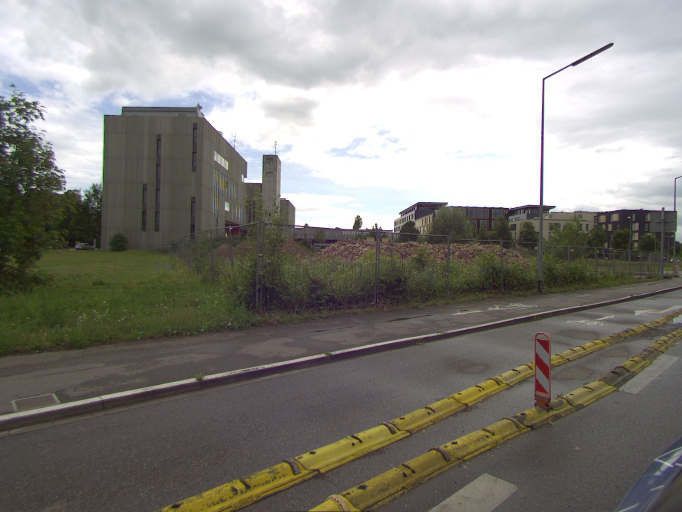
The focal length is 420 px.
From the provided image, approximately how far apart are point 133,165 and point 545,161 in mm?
73051

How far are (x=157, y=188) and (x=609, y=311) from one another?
243 feet

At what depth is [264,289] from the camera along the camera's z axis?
8.86m

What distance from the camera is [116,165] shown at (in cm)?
7332

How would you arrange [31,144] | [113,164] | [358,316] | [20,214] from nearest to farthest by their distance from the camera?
[358,316]
[31,144]
[20,214]
[113,164]

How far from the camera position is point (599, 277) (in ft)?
75.0

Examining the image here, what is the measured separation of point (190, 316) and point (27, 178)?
7626 millimetres

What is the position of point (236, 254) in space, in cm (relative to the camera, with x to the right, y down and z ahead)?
(-253, -5, 1018)

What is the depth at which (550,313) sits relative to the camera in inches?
458

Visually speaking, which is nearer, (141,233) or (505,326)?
(505,326)

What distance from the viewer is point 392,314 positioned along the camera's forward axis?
10115 millimetres

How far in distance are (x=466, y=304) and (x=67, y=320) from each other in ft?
32.4

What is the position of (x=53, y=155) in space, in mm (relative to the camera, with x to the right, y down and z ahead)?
(-8287, -2793, 11896)

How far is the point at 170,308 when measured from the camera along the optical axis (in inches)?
319

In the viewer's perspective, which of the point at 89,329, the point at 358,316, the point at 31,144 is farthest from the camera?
the point at 31,144

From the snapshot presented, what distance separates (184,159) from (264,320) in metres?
72.7

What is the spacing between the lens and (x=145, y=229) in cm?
7359

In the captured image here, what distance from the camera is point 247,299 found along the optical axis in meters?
8.90

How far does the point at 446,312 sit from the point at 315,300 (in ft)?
11.3

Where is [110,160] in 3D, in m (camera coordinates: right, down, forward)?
(-40.81, -16.28, 73.46)

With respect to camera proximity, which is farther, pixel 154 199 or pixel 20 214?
pixel 154 199

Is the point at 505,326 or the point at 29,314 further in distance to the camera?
the point at 505,326

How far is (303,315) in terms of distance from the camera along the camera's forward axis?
898cm
